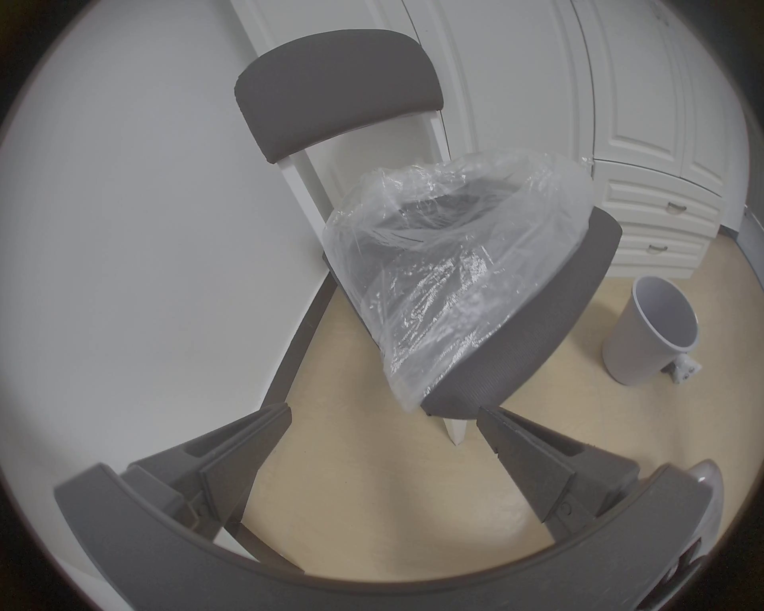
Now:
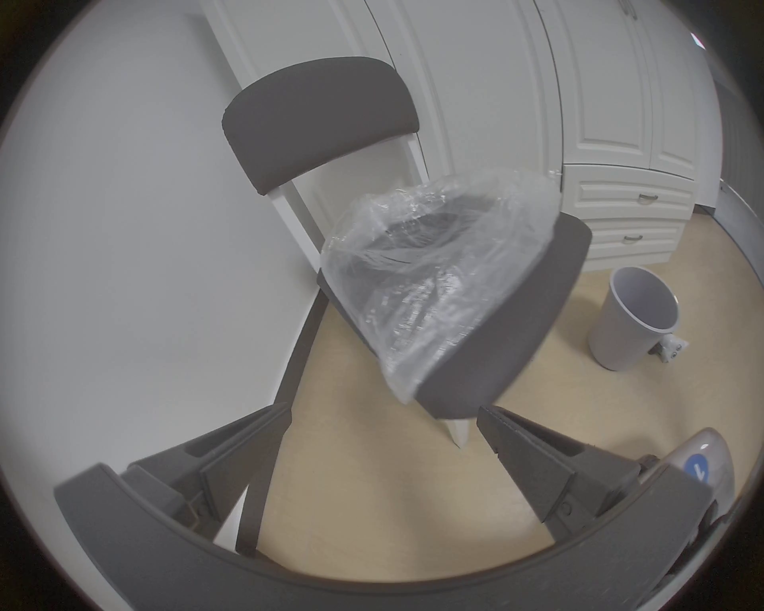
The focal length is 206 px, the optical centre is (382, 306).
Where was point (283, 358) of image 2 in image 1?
[286, 335]
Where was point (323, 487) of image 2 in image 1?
[314, 468]
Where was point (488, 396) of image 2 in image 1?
[494, 399]
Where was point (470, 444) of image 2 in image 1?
[467, 443]
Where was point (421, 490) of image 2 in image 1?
[411, 484]
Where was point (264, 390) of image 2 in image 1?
[265, 366]
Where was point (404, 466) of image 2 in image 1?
[397, 457]
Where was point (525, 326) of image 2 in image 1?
[546, 324]
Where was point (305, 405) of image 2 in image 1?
[305, 384]
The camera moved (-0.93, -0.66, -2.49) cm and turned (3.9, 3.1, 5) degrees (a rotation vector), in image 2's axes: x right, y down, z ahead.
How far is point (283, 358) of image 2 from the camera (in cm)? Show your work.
In image 1: (286, 335)
Lens distortion: too large to triangulate
Depth by eye ≈ 71.4 cm
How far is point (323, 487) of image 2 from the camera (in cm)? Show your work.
In image 1: (314, 468)
Lens distortion: too large to triangulate
Depth by eye ≈ 46.6 cm
